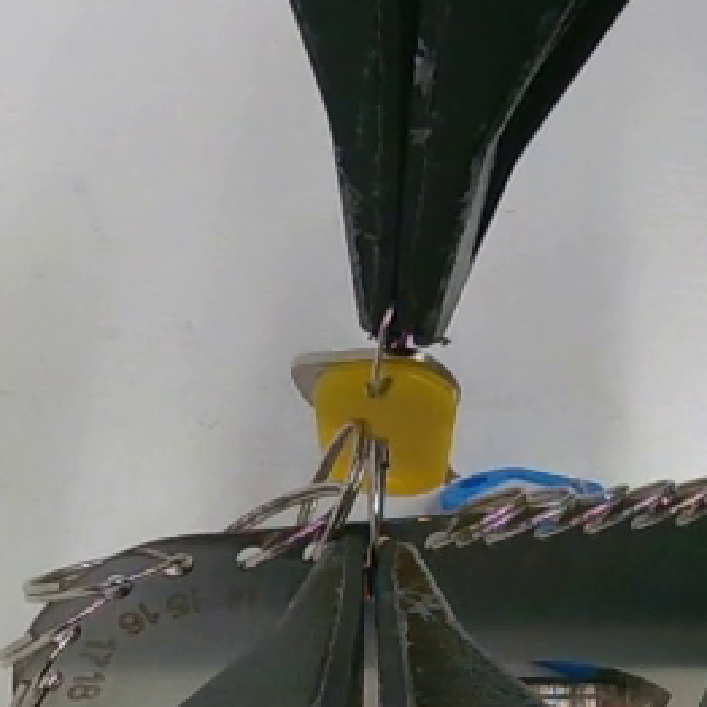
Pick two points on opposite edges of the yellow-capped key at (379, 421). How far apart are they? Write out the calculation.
Actual span ≈ 2.1 cm
Edge pixels: (316, 412), (452, 432)
Span in pixels = √((452 − 316)² + (432 − 412)²) = 137 px
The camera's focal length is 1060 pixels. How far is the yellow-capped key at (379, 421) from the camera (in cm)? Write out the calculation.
Distance = focal length × actual span ÷ span in pixels = 1060 × 2.1 ÷ 137 = 16.2 cm
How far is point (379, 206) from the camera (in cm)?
13.4
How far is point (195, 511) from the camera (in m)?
0.249
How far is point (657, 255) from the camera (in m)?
0.271
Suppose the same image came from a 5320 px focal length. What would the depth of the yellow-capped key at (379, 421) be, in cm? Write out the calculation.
Distance = focal length × actual span ÷ span in pixels = 5320 × 2.1 ÷ 137 = 81.5 cm
